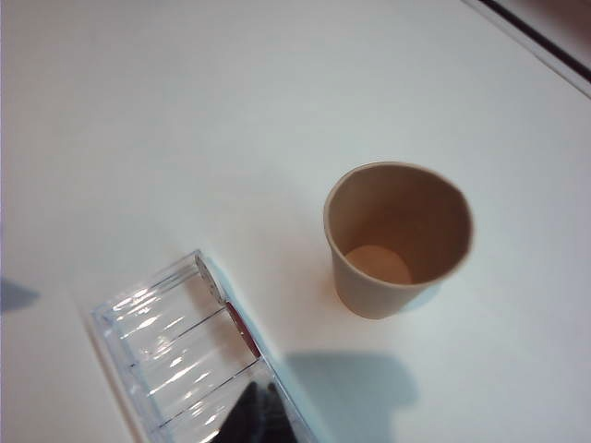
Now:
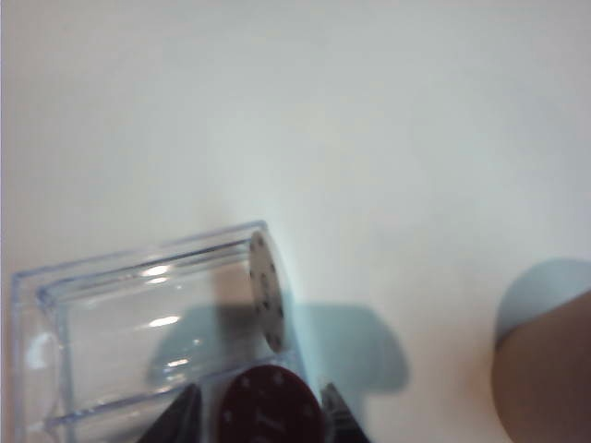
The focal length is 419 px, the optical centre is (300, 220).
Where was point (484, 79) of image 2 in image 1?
[303, 134]
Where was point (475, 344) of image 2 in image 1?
[323, 273]
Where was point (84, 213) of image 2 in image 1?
[109, 275]
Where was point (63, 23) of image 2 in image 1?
[61, 179]
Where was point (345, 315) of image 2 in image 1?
[255, 280]
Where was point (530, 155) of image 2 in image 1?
[336, 168]
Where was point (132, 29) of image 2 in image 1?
[101, 170]
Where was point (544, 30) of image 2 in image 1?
[333, 92]
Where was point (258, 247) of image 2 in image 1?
[198, 260]
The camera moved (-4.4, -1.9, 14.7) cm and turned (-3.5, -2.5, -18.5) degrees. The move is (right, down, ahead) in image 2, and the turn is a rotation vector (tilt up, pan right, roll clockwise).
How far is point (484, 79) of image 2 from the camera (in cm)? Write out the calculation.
Same point in image 1: (303, 134)
Lens distortion: small
Without the rotation = (303, 134) rotated by (3.5, 2.5, 18.5) degrees = (353, 116)
Shift in x = 353 − 484 = -131 px
Pixels from centre = 353 − 300 = 53 px
Depth = (focal length × move right − pixels from centre × move ahead) ÷ shift = (419 × (-4.4) − 53 × 14.7) ÷ (-131) = (-1843.6 − 779.1) ÷ (-131) = -2622.7 ÷ (-131) = 20.0 cm
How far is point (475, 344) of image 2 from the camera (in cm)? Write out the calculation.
Same point in image 1: (323, 273)
Lens distortion: small
Without the rotation = (323, 273) rotated by (3.5, 2.5, 18.5) degrees = (327, 255)
Shift in x = 327 − 475 = -148 px
Pixels from centre = 327 − 300 = 27 px
Depth = (focal length × move right − pixels from centre × move ahead) ÷ shift = (419 × (-4.4) − 27 × 14.7) ÷ (-148) = (-1843.6 − 396.9) ÷ (-148) = -2240.5 ÷ (-148) = 15.1 cm
